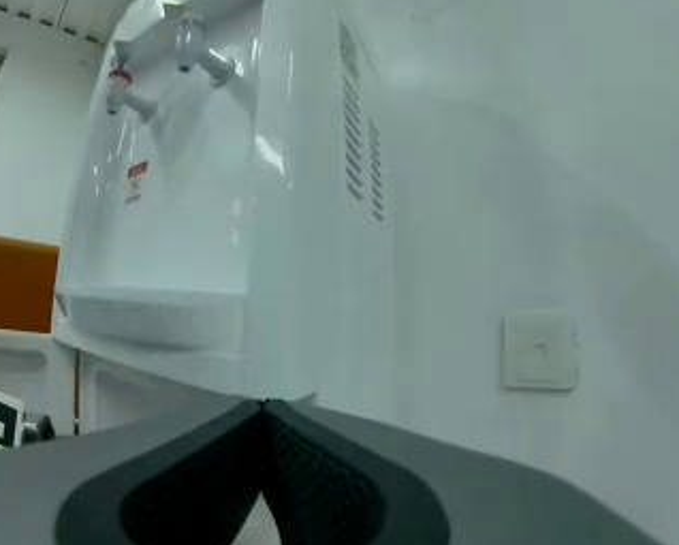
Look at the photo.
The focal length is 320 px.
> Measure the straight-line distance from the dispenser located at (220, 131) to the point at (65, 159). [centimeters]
293.3 centimeters
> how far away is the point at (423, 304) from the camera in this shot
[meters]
0.456 meters
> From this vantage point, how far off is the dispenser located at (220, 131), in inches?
9.3 inches
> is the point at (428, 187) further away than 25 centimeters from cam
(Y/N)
Y
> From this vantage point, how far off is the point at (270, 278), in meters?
0.171 meters
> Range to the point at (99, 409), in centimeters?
28.8 centimeters
